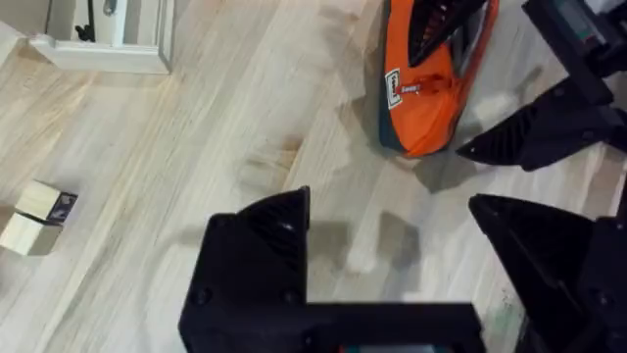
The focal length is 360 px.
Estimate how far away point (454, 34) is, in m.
0.314
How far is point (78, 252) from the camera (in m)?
0.349
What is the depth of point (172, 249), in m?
0.357
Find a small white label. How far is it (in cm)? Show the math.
Position in the image: (393, 76)
Opposite edges: (392, 71), (394, 106)
Span in the image = √((394 − 392)² + (106 − 71)²) = 35 px
True span ≈ 3.7 cm
Depth = focal length × true span ÷ span in the image = 360 × 3.7 ÷ 35 = 38.1 cm
